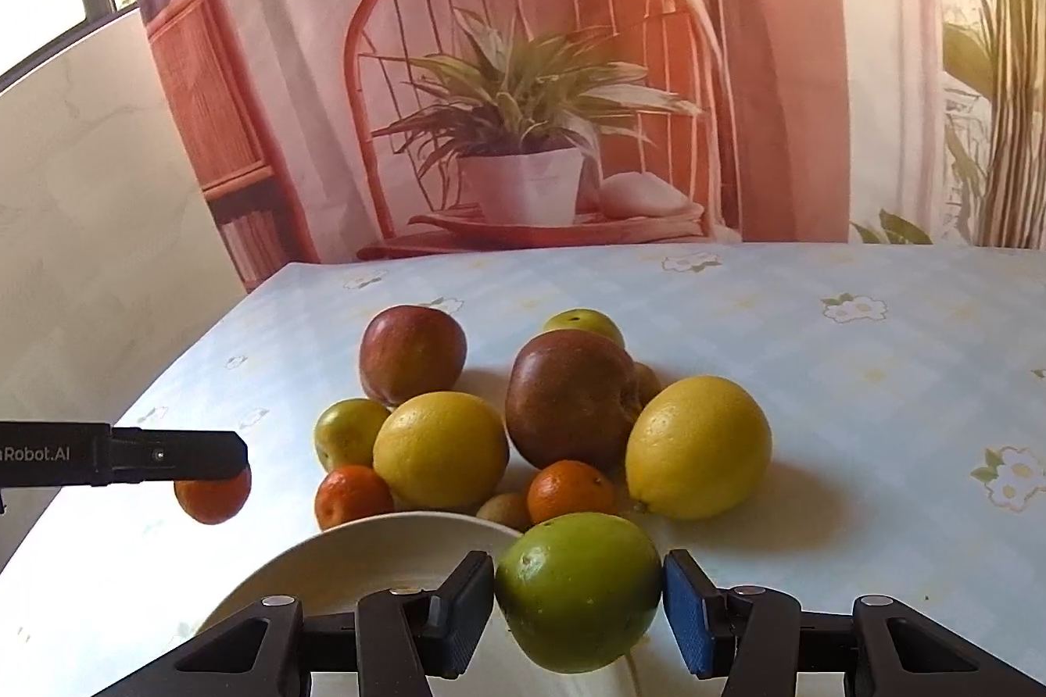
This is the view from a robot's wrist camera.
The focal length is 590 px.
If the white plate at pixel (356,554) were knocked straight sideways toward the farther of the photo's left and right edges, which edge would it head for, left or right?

right

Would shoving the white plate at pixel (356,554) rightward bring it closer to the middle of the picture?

yes

